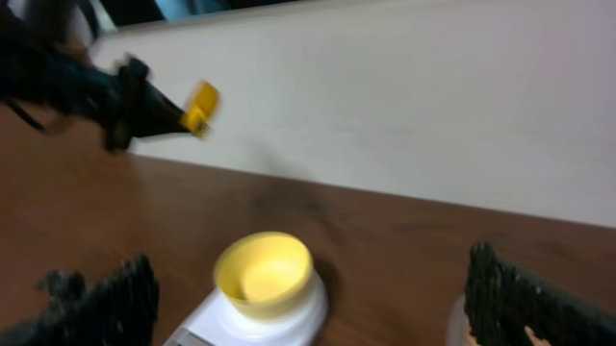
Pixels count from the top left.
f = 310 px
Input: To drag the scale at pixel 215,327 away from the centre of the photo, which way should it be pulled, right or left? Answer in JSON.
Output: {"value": "left"}
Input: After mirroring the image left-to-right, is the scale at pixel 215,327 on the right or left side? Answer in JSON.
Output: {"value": "right"}
